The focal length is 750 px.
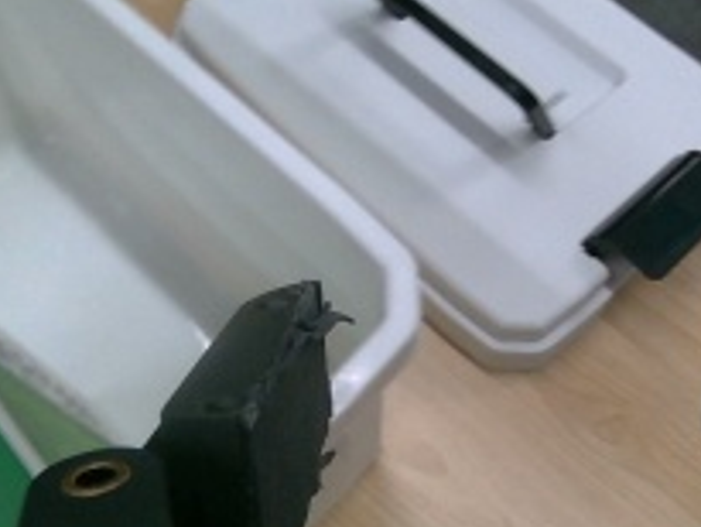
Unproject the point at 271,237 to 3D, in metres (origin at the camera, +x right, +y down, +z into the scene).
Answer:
(-0.022, -0.007, 0.225)

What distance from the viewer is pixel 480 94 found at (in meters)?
0.328

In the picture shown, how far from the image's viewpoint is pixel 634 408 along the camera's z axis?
28.3cm

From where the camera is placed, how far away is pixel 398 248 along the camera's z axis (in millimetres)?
176

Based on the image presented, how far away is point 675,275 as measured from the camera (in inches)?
12.27

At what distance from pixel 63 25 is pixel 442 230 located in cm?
14.7

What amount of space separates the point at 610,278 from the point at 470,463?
0.093 m

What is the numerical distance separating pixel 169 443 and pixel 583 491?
0.773 feet

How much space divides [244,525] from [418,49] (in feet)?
0.989

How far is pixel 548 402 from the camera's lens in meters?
0.287

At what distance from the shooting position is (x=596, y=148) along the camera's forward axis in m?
0.311

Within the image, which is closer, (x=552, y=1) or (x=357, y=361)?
(x=357, y=361)

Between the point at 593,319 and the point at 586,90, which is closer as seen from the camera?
the point at 593,319

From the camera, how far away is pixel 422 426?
285 mm

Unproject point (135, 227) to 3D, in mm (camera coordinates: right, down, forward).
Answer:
(-88, -15, 330)

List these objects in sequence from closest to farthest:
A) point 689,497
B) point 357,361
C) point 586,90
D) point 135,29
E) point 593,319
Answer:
point 357,361 < point 135,29 < point 689,497 < point 593,319 < point 586,90

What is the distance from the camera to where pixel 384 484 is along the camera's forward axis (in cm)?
27.5

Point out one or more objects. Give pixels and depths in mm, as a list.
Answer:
- lid [473,107]: 325 mm
- bin [247,145]: 196 mm
